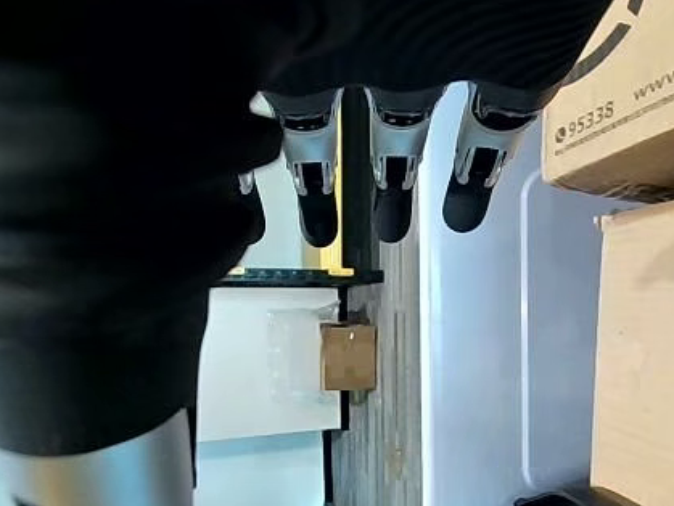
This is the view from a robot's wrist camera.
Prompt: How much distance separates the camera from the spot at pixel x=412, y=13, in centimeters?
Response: 7.3 centimeters.

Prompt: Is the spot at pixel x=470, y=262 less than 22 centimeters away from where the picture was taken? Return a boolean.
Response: False

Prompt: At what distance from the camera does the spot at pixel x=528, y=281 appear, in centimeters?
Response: 35.7 centimeters.

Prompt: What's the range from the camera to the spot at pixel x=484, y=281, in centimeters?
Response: 35.8 centimeters.

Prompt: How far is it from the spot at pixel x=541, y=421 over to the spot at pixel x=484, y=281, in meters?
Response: 0.115 meters.

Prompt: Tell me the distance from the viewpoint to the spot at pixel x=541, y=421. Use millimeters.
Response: 359 millimeters.

